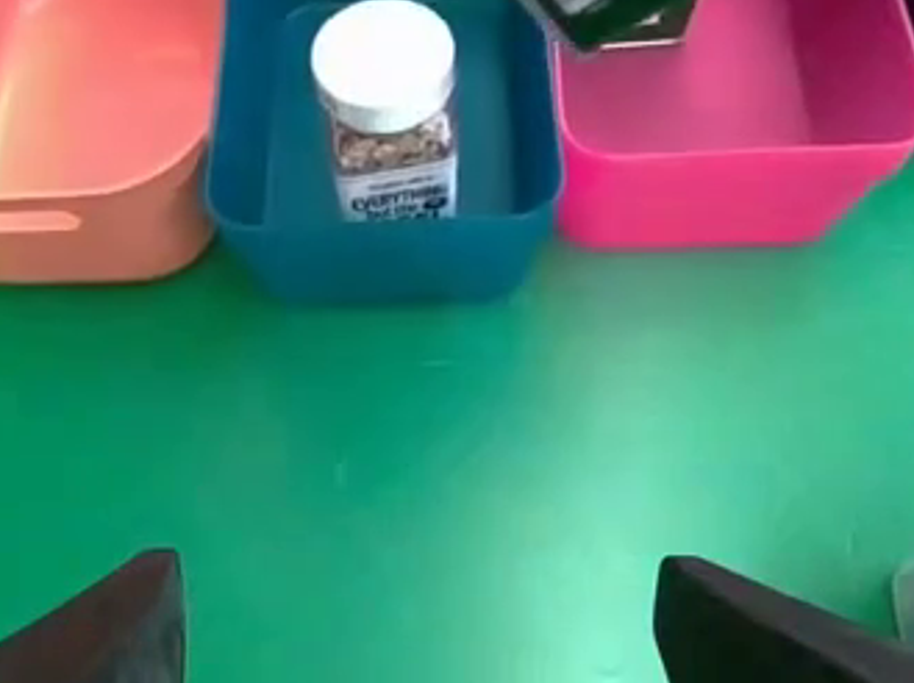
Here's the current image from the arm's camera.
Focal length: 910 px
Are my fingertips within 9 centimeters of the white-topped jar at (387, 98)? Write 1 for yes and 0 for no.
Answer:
0
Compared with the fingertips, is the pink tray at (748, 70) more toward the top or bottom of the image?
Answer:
top
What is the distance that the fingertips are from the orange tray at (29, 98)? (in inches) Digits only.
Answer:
15.9
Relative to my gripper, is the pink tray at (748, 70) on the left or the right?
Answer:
right
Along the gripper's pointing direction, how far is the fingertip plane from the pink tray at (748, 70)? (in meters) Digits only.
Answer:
0.337
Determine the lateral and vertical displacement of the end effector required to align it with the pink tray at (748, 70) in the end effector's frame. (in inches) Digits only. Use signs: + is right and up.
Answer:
[6.8, 2.7]
